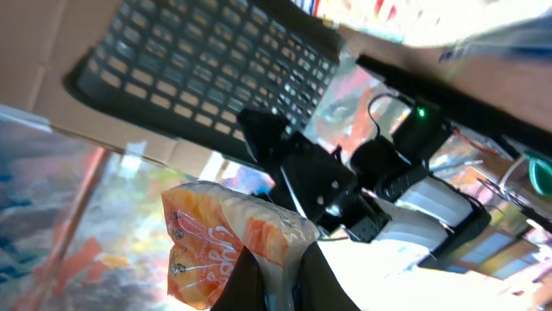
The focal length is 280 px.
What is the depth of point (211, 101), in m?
0.46
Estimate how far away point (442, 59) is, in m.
0.25
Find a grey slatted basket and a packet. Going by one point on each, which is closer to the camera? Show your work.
Grey slatted basket: at (194, 60), depth: about 41.6 cm
Packet: at (221, 220), depth: about 9.1 cm
Comparison: 9.1 < 41.6
Closer: packet
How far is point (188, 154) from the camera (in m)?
0.95
